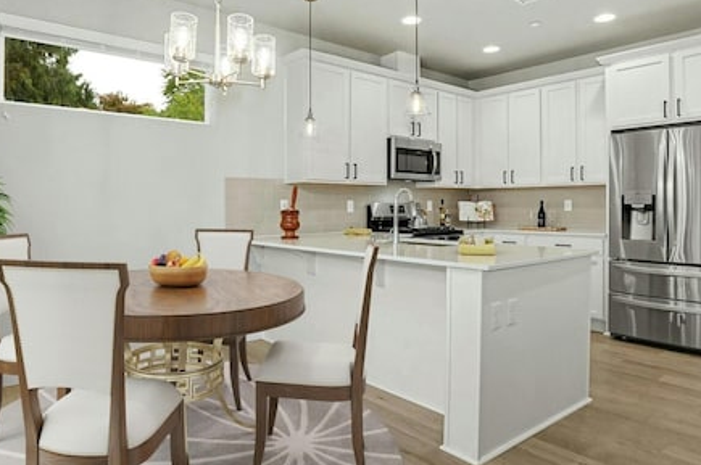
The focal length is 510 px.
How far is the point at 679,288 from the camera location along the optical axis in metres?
4.12

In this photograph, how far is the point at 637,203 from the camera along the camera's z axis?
4.30 m

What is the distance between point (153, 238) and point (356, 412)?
239 cm

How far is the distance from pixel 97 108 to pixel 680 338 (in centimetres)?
475

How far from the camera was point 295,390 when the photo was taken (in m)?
2.08

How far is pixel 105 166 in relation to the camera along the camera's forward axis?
11.7 feet

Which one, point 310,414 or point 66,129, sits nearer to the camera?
point 310,414

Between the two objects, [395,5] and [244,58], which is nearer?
[244,58]

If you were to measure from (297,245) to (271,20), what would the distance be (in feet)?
6.74

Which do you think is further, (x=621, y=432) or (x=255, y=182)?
(x=255, y=182)

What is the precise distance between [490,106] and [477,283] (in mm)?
3945

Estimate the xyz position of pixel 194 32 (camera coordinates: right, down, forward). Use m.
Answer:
(-0.72, -0.92, 2.29)

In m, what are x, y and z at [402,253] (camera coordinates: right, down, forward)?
(0.28, 0.11, 2.85)

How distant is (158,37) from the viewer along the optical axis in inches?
150

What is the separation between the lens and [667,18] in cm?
424

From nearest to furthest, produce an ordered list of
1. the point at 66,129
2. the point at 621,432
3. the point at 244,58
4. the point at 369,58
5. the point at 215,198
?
the point at 244,58, the point at 621,432, the point at 66,129, the point at 215,198, the point at 369,58

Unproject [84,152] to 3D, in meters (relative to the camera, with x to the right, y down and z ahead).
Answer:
(-1.84, -0.56, 3.48)

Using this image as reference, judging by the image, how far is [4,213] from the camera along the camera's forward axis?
286 cm

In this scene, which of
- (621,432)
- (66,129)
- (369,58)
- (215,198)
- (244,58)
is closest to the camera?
(244,58)

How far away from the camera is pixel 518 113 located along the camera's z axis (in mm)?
5504

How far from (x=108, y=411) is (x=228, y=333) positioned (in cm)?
43

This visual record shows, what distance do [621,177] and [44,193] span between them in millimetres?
4457

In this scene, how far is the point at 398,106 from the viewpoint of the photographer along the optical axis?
502cm
